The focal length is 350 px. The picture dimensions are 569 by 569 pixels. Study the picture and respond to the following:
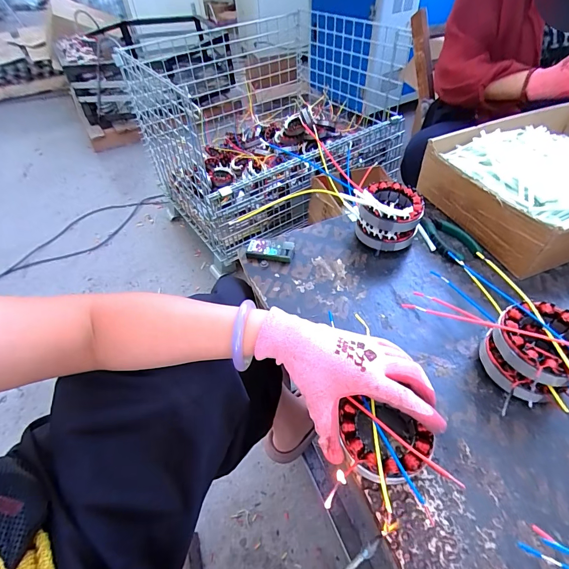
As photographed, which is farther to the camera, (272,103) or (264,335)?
(272,103)

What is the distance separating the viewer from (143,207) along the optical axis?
1609 millimetres

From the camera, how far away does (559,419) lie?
1.151 feet

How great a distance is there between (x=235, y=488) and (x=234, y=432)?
49.8 centimetres

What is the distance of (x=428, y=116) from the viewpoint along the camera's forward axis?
3.284 feet

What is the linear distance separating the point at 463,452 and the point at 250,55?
1809 millimetres

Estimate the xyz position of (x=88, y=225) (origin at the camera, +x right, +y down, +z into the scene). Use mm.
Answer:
(-887, -265, 1576)

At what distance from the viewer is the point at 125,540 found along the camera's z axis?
349 millimetres

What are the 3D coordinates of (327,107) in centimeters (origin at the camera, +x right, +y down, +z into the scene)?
(17.5, -72.0, 141.6)

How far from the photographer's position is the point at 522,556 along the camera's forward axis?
0.920 feet

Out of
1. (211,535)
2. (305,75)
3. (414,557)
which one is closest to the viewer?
(414,557)

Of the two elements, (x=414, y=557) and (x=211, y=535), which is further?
(x=211, y=535)

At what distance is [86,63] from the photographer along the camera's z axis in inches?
75.39

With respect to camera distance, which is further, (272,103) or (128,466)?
(272,103)

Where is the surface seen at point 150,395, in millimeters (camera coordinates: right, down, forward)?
(-139, 115, 361)

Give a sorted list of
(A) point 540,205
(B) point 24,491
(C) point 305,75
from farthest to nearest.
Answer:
(C) point 305,75
(A) point 540,205
(B) point 24,491

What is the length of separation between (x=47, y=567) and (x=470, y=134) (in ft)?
2.407

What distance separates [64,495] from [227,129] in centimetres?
156.3

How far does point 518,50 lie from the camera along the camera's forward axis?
79.1 cm

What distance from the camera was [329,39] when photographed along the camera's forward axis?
1.297 m

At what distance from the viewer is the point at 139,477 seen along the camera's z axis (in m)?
0.364

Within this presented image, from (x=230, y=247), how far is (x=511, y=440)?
0.957m

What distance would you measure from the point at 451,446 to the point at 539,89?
2.499ft
